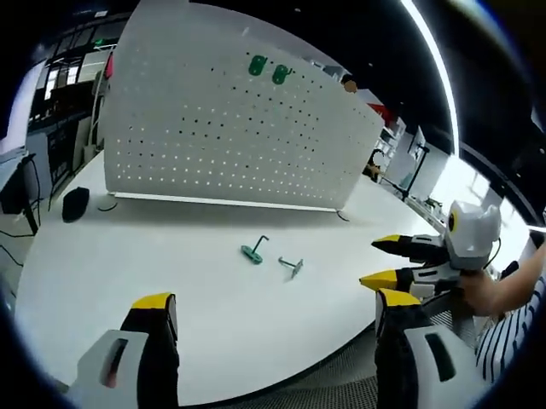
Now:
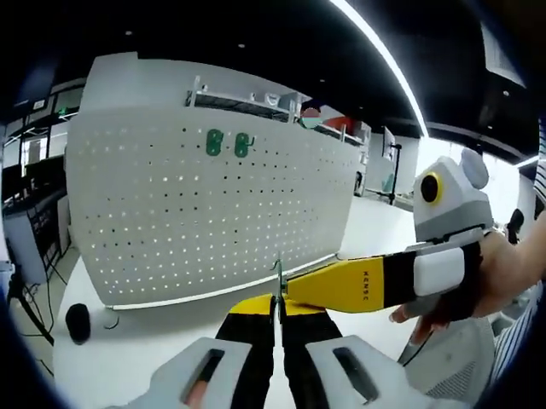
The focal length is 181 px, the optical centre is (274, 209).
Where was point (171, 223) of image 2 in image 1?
[199, 120]
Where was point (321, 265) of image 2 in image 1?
[320, 214]
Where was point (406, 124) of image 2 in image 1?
[440, 135]
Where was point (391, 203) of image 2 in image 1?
[403, 200]
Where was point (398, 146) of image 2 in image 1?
[426, 150]
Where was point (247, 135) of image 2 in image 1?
[287, 68]
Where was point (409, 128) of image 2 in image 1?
[442, 140]
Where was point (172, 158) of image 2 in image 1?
[218, 67]
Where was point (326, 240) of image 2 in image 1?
[331, 193]
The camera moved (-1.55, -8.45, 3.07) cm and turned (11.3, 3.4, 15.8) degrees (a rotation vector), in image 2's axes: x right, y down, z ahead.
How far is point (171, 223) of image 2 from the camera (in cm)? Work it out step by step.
Same point in image 1: (199, 120)
Lens distortion: too large to triangulate
Depth ≈ 26.9 cm
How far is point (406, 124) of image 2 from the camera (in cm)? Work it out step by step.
Same point in image 1: (440, 135)
Lens distortion: too large to triangulate
Depth ≈ 350.4 cm
